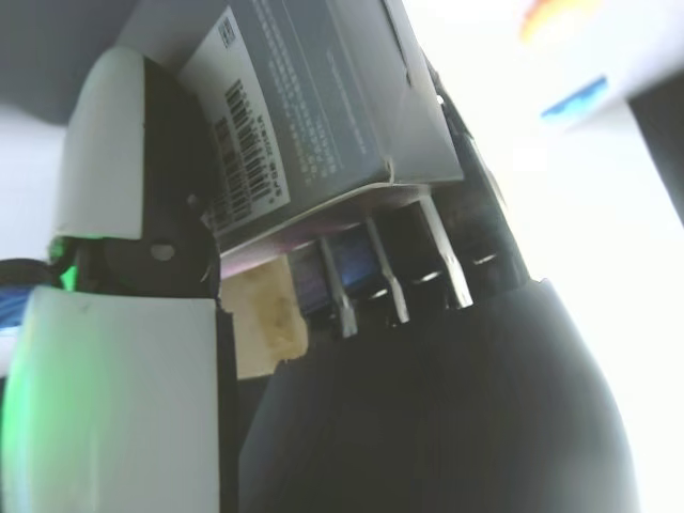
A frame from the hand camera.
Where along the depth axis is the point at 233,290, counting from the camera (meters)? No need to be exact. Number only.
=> 0.36
